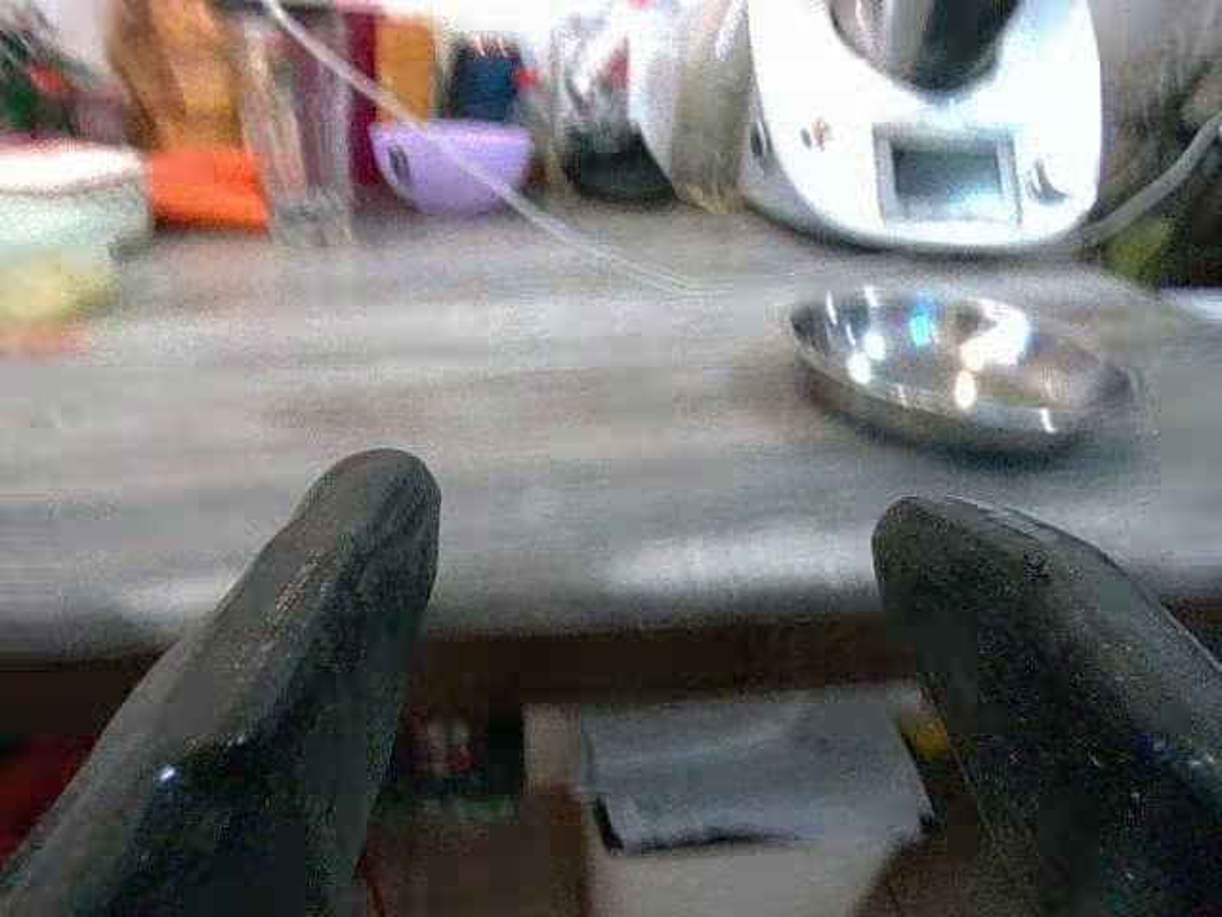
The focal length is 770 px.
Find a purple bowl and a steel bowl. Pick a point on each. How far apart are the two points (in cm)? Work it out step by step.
Purple bowl: at (417, 170), depth ≈ 62.9 cm
Steel bowl: at (948, 371), depth ≈ 39.1 cm
Difference in the image plane ≈ 38.2 cm
Depth difference = 62.9 - 39.1 = 23.8 cm
Straight-line distance = √(difference in the image plane² + depth difference²) = √(38.2² + 23.8²) = 45.0 cm
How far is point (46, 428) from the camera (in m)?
0.305
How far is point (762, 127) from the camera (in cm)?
64.1
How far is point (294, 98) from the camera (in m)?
0.507
